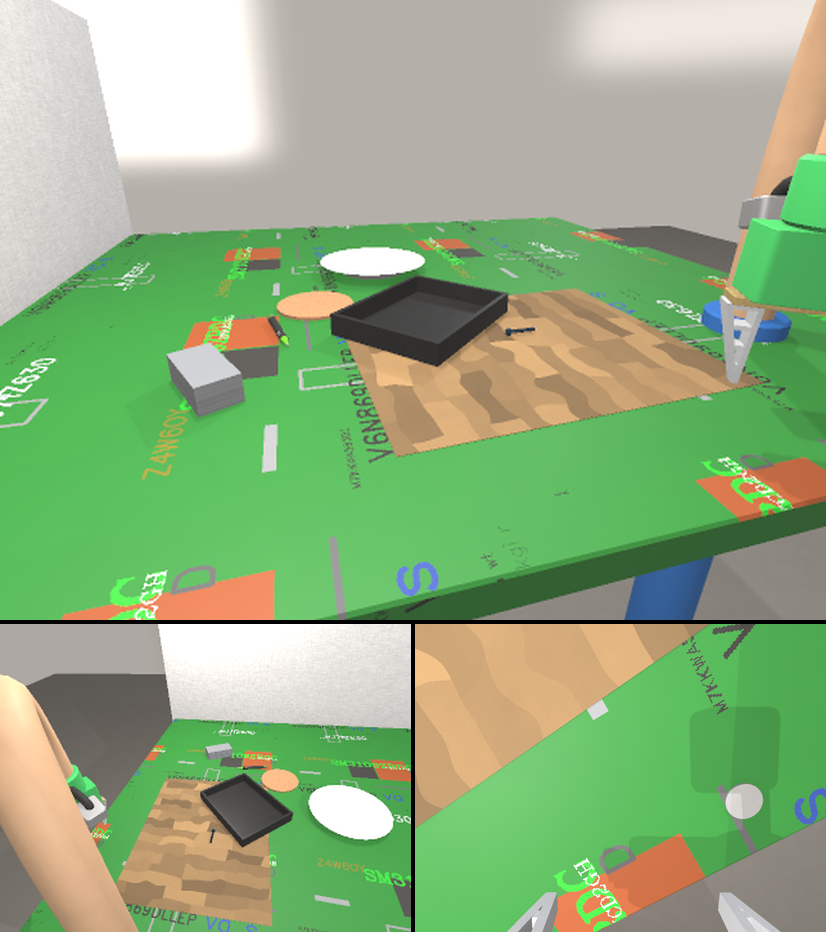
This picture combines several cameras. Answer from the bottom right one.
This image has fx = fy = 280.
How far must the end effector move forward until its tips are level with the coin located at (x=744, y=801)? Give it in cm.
About 5.2 cm.

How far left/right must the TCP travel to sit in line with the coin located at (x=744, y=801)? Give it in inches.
Right 2.5 in.

